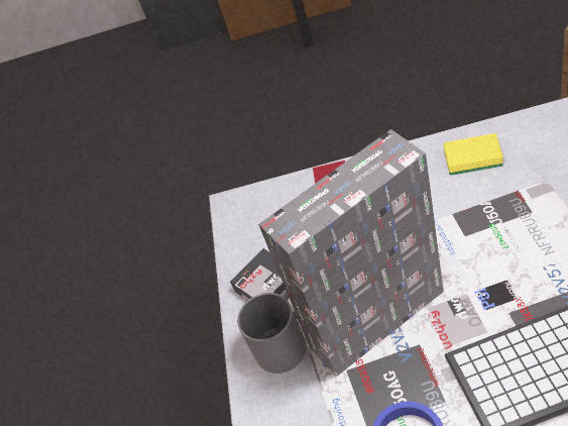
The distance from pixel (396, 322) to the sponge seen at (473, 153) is 33.0 cm.
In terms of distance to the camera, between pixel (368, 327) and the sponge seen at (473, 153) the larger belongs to the sponge seen at (473, 153).
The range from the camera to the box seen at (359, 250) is 88.7 cm.
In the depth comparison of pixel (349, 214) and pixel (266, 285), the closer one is pixel (349, 214).
